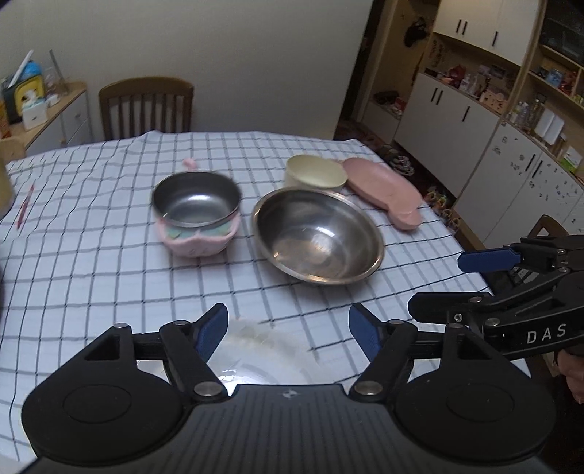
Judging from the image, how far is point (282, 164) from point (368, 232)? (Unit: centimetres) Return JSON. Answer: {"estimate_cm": 26.7}
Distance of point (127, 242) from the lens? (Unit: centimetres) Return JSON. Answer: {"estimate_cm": 35.2}
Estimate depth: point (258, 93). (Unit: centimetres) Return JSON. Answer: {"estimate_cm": 115.5}
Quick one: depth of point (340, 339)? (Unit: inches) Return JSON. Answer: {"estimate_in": 12.4}
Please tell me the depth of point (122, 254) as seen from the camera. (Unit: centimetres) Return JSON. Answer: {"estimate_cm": 33.5}
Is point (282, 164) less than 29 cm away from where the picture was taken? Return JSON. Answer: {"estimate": false}
